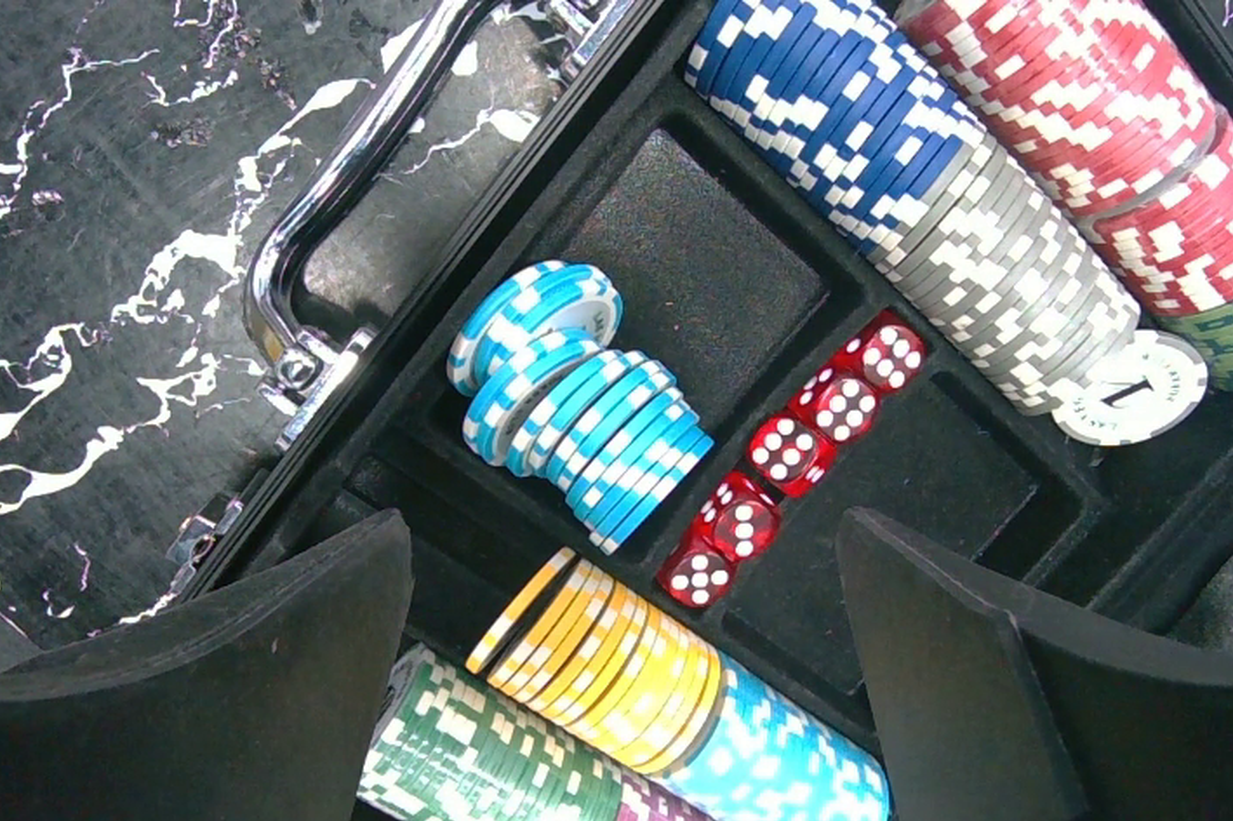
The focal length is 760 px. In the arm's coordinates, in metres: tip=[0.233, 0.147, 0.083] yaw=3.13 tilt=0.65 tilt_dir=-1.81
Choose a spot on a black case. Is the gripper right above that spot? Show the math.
Black case: at (637, 190)
Where the gripper would land: (607, 482)
Offset right in the image ≈ 0.013 m
Offset up in the image ≈ 0.066 m
Image right, in the arm's axes = (cos(yaw), sin(yaw)) = (cos(3.13), sin(3.13)) = (-1.000, 0.012)
Image up, in the arm's axes = (-sin(yaw), cos(yaw)) = (-0.012, -1.000)
Move = offset right × image right + offset up × image up = 0.013 × (-1.000, 0.012) + 0.066 × (-0.012, -1.000) = (-0.014, -0.066) m
Goal = tip + move = (0.233, 0.147) + (-0.014, -0.066) = (0.219, 0.081) m
Distance to move = √((-0.014)² + (-0.066)²) = 0.067 m
Lined up (within 0.02 m)? 0.067 ≥ 0.02, so no
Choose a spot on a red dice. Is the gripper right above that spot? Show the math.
Red dice: at (790, 453)
Where the gripper would land: (607, 482)
Offset right in the image ≈ 0.050 m
Offset up in the image ≈ 0.000 m
Image right, in the arm's axes = (cos(yaw), sin(yaw)) = (cos(3.13), sin(3.13)) = (-1.000, 0.012)
Image up, in the arm's axes = (-sin(yaw), cos(yaw)) = (-0.012, -1.000)
Move = offset right × image right + offset up × image up = 0.050 × (-1.000, 0.012) + 0.000 × (-0.012, -1.000) = (-0.050, 0.001) m
Goal = tip + move = (0.233, 0.147) + (-0.050, 0.001) = (0.183, 0.148) m
Distance to move = √((-0.050)² + 0.001²) = 0.050 m
Lined up (within 0.02 m)? 0.050 ≥ 0.02, so no
